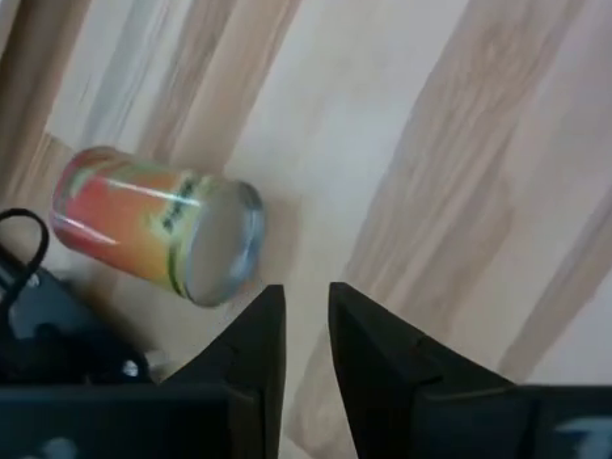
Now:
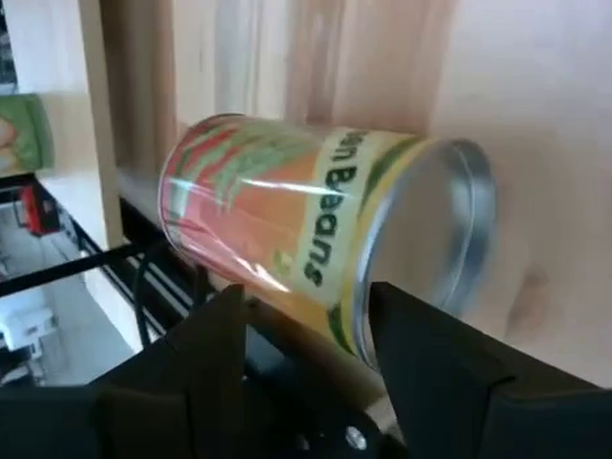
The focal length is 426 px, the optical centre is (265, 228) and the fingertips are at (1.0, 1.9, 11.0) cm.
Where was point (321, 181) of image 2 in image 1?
[175, 192]
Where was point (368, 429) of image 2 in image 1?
[142, 363]
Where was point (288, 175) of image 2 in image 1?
[154, 186]
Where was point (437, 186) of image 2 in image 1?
[234, 209]
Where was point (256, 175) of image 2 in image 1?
[132, 182]
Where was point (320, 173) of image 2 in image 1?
[175, 188]
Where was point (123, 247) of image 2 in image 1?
out of view
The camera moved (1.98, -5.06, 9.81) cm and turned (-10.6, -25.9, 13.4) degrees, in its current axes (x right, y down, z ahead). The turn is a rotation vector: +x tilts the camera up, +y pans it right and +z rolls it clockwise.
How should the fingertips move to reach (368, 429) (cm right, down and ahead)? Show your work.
Same point in image 1: (142, 363)
Lens distortion: small
Corrected for the turn = (142, 363) rotated by (10.6, 25.9, -13.4) degrees = (362, 280)
Parallax in y = 280 - 429 = -149 px
Pixels from centre = 280 - 228 = 52 px
Depth = (focal length * move down - pixels from centre * move ahead) / parallax = (426 * (-5.06) - 52 * 9.81) / (-149) = (-2155.56 - 510.12) / (-149) = -2665.68 / (-149) = 17.9 cm
Right of the camera = (x - centre x) * depth / focal length = (368 - 265) * 17.9 / 426 = 4.3 cm
Down from the camera = (y - centre y) * depth / focal length = (429 - 228) * 17.9 / 426 = 8.4 cm
From the fingertips = (right, down, depth) - fingertips = (4.3, 8.4, 17.9) - (1.0, 1.9, 11.0) = (3.3, 6.5, 6.9) cm
Between the fingers? no
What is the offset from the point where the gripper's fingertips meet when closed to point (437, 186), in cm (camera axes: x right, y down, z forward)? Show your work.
Same point in image 1: (234, 209)
Lens distortion: small
Corrected for the turn = (234, 209) rotated by (10.6, 25.9, -13.4) degrees = (421, 108)
Parallax in y = 108 - 186 = -78 px
Pixels from centre = 108 - 228 = -120 px
Depth = (focal length * move down - pixels from centre * move ahead) / parallax = (426 * (-5.06) - (-120) * 9.81) / (-78) = (-2155.56 - (-1177.2)) / (-78) = -978.36 / (-78) = 12.5 cm
Right of the camera = (x - centre x) * depth / focal length = (437 - 265) * 12.5 / 426 = 5.0 cm
Down from the camera = (y - centre y) * depth / focal length = (186 - 228) * 12.5 / 426 = -1.2 cm
From the fingertips = (right, down, depth) - fingertips = (5.0, -1.2, 12.5) - (1.0, 1.9, 11.0) = (4.0, -3.1, 1.5) cm
Between the fingers? no
